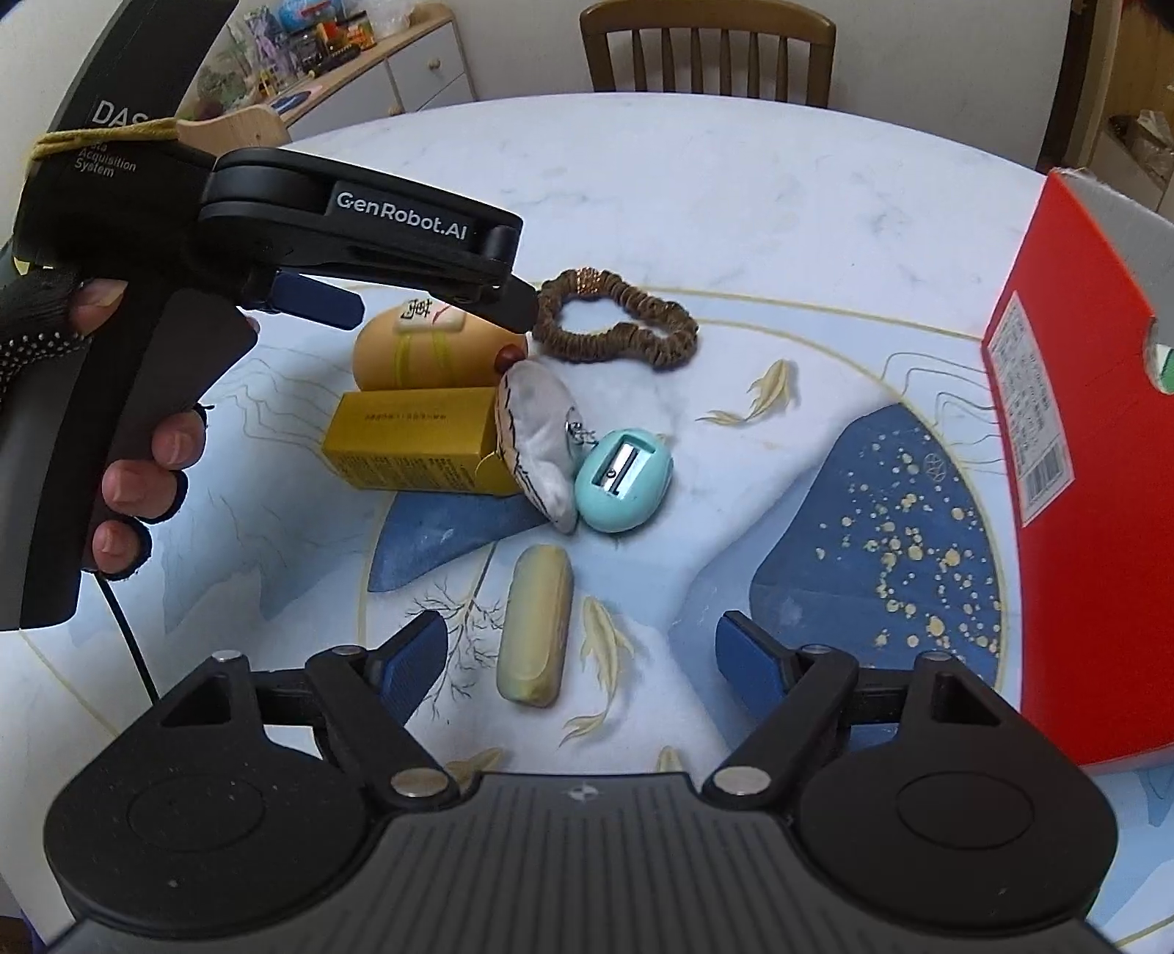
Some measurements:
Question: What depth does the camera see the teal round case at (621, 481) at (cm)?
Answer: 18.7

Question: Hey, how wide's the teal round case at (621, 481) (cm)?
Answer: 3.0

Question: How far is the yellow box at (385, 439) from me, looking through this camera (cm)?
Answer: 19.6

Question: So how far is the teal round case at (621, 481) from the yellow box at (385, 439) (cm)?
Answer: 8.9

